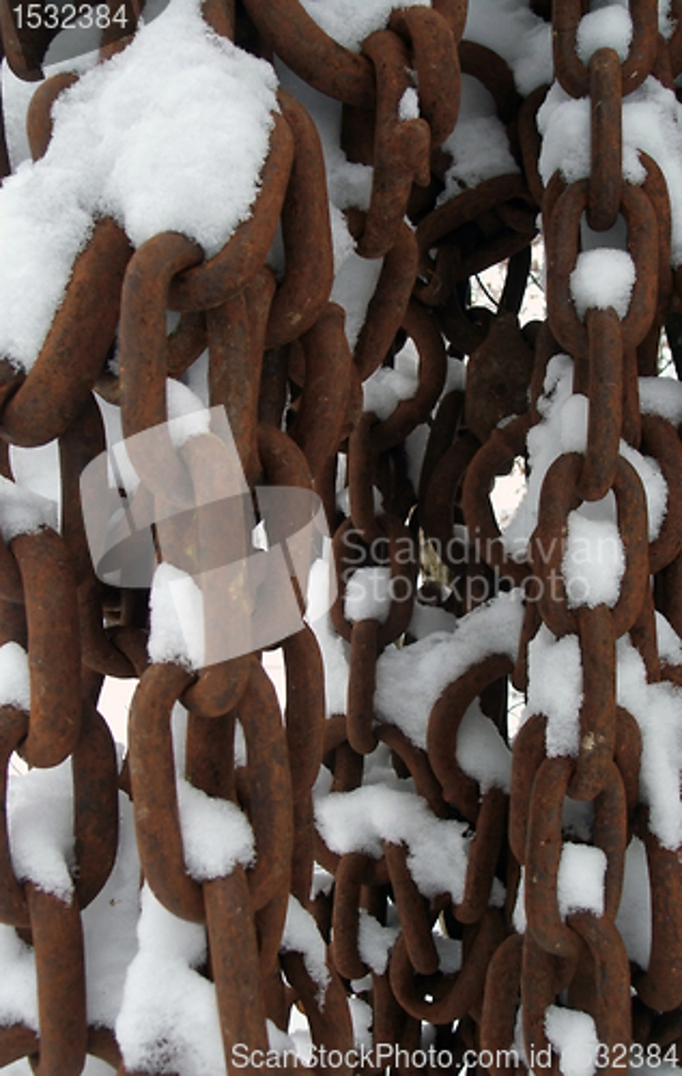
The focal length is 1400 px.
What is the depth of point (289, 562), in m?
0.796
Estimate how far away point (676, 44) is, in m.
1.029
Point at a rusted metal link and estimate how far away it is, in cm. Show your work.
Position in the image: (160, 793)
Opposite edges: (149, 668), (173, 913)
Size in the image = sqrt((173 - 149)**2 + (913 - 668)**2) = 246 px
Real size ~ 13.0 cm
Depth = focal length * real size / size in the image = 1400 * 13.0 / 246 = 74.0 cm
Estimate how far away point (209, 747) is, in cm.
77.9
